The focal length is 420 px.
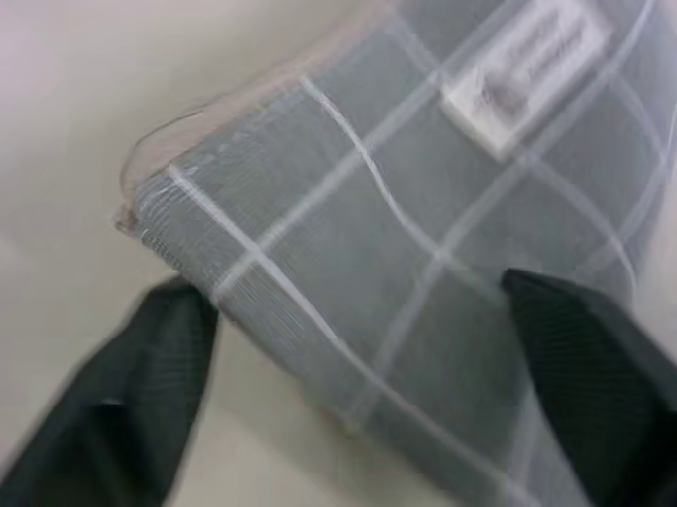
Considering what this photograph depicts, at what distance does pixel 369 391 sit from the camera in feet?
0.277

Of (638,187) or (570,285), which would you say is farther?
(638,187)

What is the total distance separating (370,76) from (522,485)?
0.101 metres

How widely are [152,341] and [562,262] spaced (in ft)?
0.320

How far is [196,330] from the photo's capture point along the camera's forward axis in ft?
0.251

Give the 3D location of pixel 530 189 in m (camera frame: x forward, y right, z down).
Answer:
(0.109, 0.050, -0.017)

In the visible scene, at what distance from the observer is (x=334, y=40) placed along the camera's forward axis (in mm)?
103

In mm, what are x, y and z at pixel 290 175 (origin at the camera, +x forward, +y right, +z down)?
(89, -10, -17)

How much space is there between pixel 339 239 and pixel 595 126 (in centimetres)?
8.2

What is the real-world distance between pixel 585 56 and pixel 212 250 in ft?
0.371

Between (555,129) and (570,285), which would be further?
(555,129)

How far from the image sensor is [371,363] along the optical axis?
87 millimetres

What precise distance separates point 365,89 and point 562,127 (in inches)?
2.19

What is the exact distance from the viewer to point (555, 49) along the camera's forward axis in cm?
11.1

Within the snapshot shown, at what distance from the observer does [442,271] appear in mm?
99

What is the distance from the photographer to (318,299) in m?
0.087

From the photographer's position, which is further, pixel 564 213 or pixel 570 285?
pixel 564 213

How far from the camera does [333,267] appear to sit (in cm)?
9.0

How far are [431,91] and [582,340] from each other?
7.0cm

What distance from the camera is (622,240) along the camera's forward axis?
0.368 feet

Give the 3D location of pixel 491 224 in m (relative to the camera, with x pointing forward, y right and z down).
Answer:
(0.106, 0.039, -0.008)
